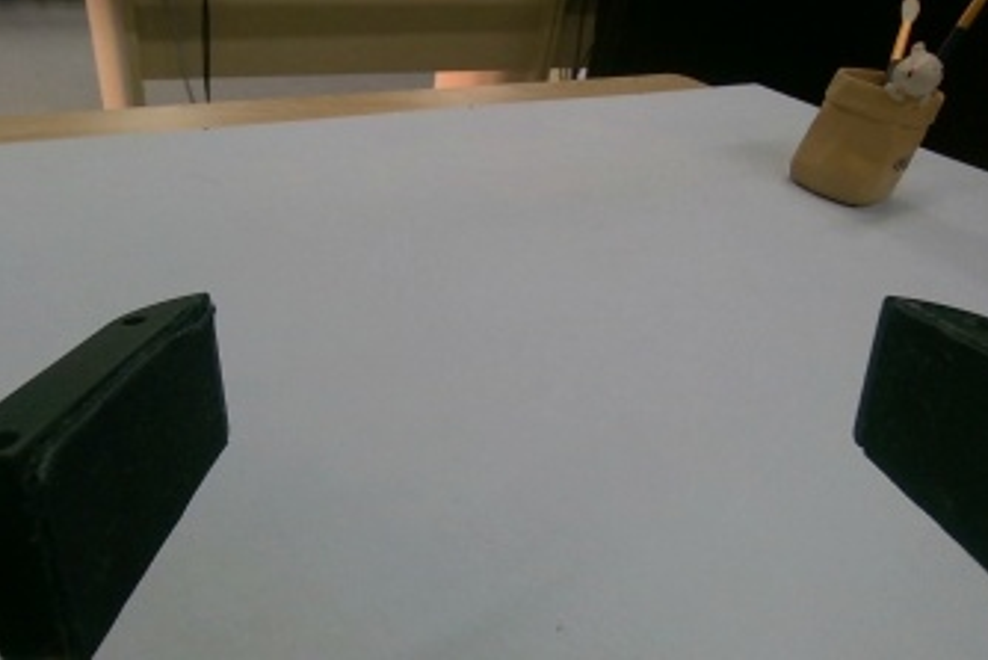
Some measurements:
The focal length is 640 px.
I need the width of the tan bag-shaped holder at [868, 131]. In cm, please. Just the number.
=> 6.6
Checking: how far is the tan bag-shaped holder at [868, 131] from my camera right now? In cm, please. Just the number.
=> 42.3
